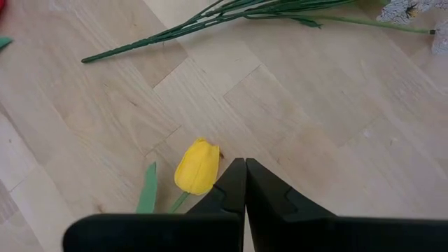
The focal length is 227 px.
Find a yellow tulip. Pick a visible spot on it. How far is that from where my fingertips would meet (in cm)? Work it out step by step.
Where the fingertips would meet: pixel (246, 165), depth ≈ 10.9 cm
Yellow tulip: pixel (198, 166), depth ≈ 17.7 cm
Ahead = object depth - fingertip depth = 17.7 - 10.9 = 6.8 cm
Right of the fingertips ≈ -3.2 cm
Down from the fingertips ≈ 1.2 cm
Straight-line distance = √(ahead² + right² + down²) = √(6.8² + (-3.2)² + 1.2²) = 7.6 cm
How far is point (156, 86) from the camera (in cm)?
21.7
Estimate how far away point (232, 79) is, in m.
0.206
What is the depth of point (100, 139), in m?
0.221
